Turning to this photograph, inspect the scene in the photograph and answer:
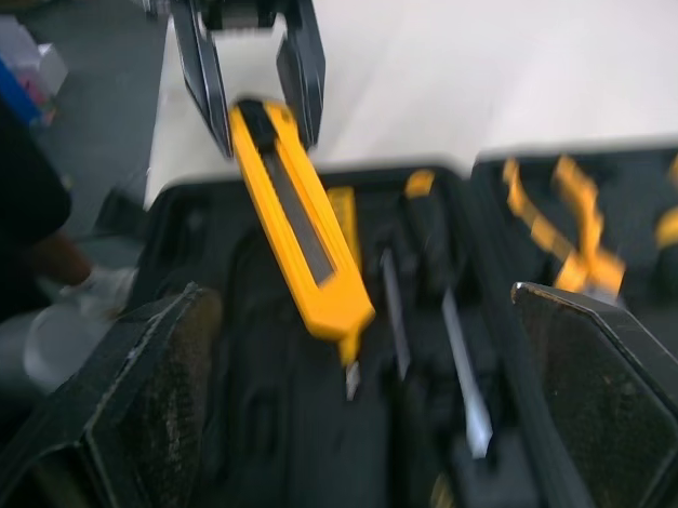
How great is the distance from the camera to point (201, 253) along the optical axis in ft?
0.831

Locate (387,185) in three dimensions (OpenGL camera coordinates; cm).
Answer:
(3.1, 4.4, -27.3)

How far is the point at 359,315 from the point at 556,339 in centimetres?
11.1

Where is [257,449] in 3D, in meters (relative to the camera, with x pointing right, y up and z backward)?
(-0.036, -0.086, -0.188)

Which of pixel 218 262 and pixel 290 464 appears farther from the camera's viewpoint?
pixel 218 262

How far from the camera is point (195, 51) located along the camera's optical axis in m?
0.205

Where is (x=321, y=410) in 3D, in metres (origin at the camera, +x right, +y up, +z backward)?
(-0.008, -0.071, -0.194)

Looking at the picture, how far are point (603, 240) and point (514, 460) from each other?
133 mm

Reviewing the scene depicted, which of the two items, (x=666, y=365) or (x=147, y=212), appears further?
(x=147, y=212)

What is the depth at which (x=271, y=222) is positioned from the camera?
19.4 centimetres

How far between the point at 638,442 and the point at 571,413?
0.057 feet

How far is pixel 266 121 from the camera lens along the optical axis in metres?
0.216

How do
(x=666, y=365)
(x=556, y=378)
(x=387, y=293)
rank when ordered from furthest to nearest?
(x=387, y=293)
(x=556, y=378)
(x=666, y=365)

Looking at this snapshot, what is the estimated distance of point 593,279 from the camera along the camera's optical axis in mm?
219

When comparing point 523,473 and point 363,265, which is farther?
point 363,265

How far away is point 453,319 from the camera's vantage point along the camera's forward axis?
0.709 feet

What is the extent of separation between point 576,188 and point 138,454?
0.264m

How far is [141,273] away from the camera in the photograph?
227 millimetres

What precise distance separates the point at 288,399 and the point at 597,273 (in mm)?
169

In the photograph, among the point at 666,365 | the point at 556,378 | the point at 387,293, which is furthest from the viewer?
the point at 387,293

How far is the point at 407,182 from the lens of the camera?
0.891ft

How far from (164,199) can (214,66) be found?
0.304 feet

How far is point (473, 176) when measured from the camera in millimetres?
265
